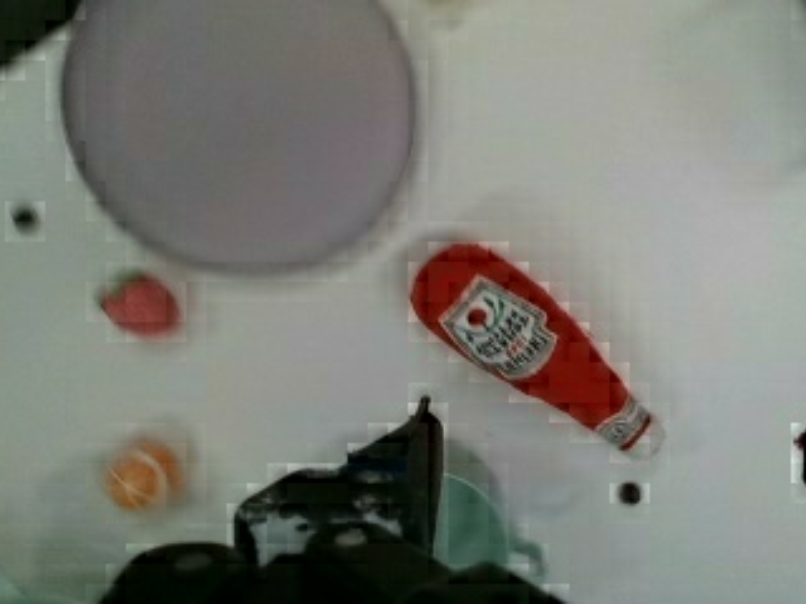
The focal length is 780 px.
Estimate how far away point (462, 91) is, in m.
0.55
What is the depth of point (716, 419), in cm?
54.7
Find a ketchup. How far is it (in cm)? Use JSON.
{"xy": [482, 305], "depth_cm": 51.4}
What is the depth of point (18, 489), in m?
0.54
